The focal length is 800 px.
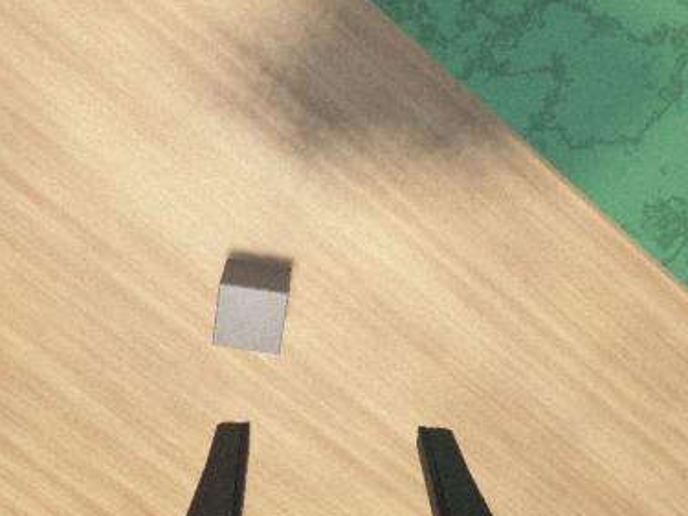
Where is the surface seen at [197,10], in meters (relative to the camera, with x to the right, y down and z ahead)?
(-0.054, -0.090, 0.285)

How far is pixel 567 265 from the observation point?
1.066 ft

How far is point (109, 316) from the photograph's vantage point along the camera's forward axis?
0.328m

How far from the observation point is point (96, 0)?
28.2cm

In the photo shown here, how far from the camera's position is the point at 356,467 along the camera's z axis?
0.357m

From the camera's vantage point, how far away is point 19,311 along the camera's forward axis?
0.326m

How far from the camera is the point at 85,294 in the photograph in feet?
1.063

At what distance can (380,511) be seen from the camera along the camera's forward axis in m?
0.366

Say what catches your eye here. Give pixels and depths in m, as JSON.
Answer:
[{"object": "cube", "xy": [252, 305], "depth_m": 0.299}]

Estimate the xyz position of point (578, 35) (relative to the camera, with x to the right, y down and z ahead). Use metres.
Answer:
(0.300, -0.285, 1.032)

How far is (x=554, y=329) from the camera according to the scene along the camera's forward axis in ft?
1.099
